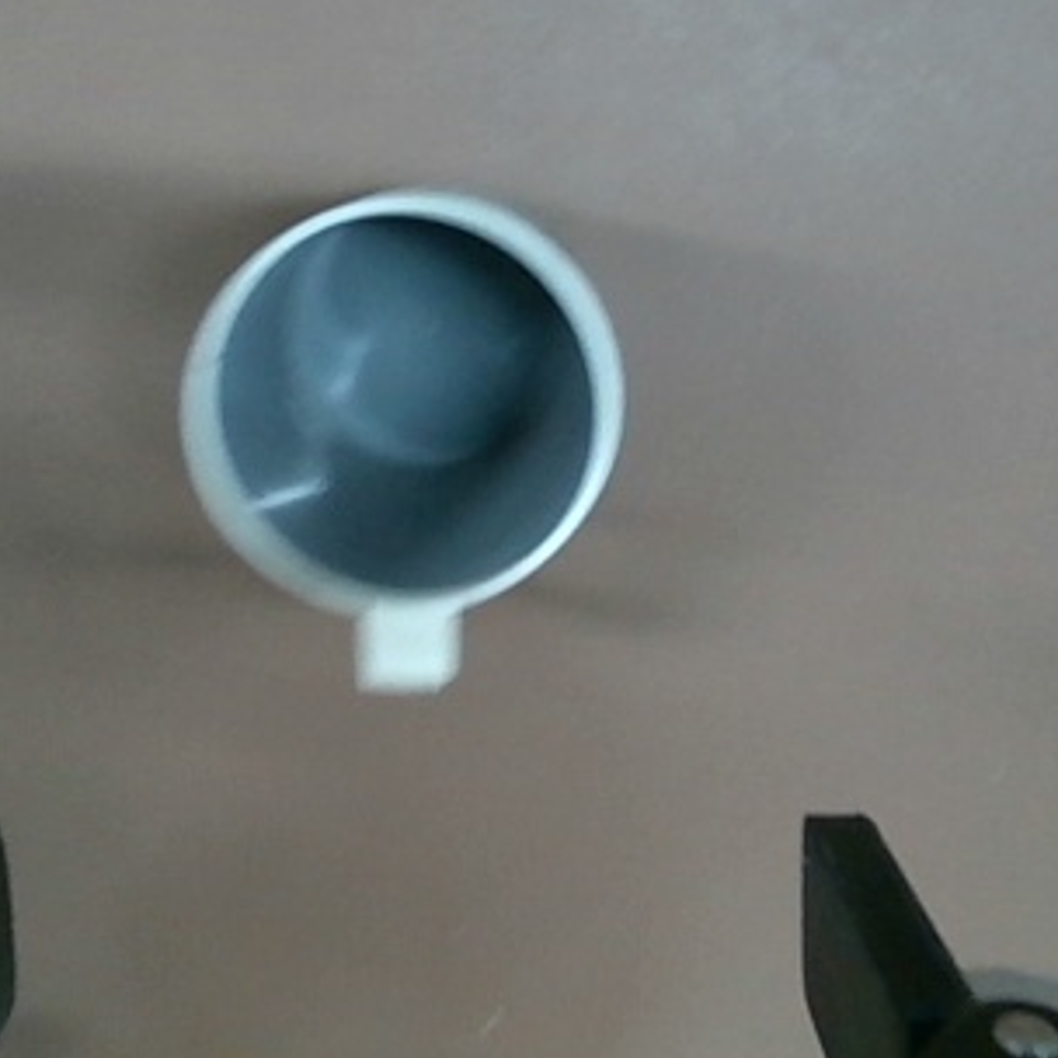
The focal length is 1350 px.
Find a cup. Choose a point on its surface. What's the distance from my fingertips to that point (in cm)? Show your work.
Where the fingertips would meet: at (407, 843), depth ~ 16.4 cm
Cup: at (405, 384), depth ~ 35.0 cm
Ahead = object depth - fingertip depth = 35.0 - 16.4 = 18.6 cm
Right of the fingertips ~ -1.3 cm
Down from the fingertips ~ -5.2 cm
Total distance = sqrt(ahead**2 + right**2 + down**2) = sqrt(18.6**2 + (-1.3)**2 + (-5.2)**2) = 19.4 cm
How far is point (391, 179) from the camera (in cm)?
34.4
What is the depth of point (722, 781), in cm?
37.3
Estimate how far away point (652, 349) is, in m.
0.351
